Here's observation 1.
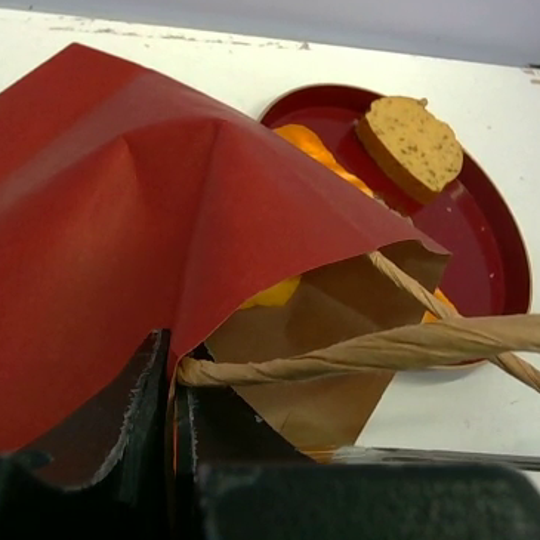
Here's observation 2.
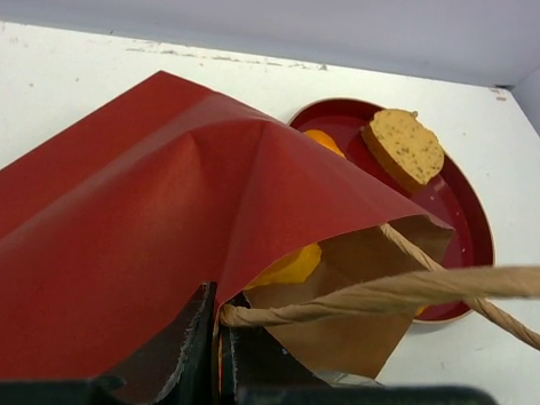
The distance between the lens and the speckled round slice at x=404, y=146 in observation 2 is 56.7 cm.
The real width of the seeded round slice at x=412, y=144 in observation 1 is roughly 11.1 cm.
